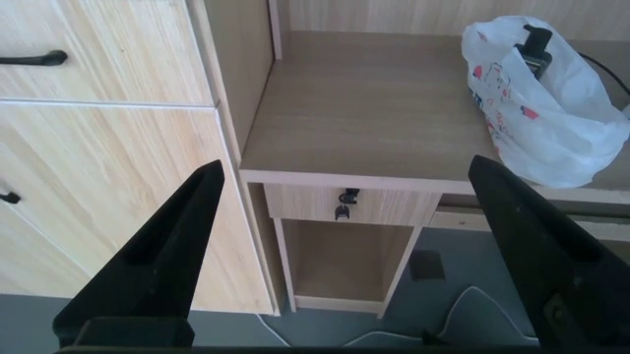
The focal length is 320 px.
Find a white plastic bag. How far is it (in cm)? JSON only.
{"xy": [551, 108], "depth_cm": 41.8}
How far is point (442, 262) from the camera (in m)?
1.12
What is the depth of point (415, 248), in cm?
114.8
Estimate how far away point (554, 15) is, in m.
0.70
